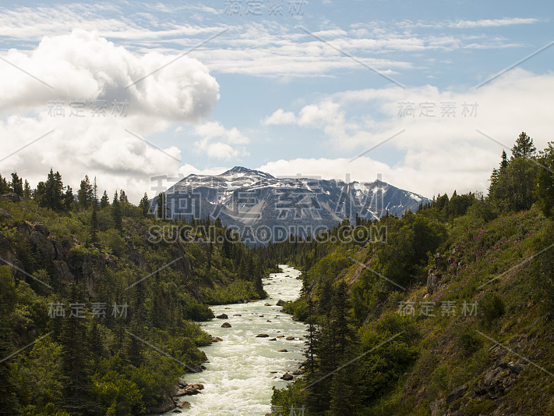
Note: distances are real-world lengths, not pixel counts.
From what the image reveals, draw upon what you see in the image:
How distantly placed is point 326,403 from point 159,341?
108 feet

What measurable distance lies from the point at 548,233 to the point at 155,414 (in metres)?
40.8

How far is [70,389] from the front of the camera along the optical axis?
3950 centimetres

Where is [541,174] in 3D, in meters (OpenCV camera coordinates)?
(20.98, -2.65, 33.94)

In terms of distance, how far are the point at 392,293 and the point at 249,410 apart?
2473cm

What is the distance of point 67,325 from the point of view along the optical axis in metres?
39.9

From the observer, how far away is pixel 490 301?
32.8 m

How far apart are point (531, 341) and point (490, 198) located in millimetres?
42603

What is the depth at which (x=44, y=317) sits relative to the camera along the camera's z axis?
5066 centimetres

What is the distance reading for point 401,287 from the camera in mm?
58112

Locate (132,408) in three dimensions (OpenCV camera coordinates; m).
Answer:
(-15.46, 21.47, 44.60)

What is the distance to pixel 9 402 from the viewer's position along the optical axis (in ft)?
106

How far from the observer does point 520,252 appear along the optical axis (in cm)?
3716

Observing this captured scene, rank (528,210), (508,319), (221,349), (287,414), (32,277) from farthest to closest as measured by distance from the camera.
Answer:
(221,349) → (32,277) → (528,210) → (287,414) → (508,319)

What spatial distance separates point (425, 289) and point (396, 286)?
26.6 feet

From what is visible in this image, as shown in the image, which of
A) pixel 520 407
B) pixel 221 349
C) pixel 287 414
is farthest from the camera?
pixel 221 349

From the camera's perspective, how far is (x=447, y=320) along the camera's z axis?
3887cm

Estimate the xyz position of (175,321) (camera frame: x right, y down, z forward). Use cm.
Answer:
(-1648, 1850, 6786)

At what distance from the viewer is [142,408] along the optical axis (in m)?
44.2

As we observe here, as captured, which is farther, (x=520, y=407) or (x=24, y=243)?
(x=24, y=243)

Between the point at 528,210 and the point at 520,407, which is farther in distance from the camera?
the point at 528,210

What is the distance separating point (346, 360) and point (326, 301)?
24.5 m

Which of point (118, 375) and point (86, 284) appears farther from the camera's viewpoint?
point (86, 284)
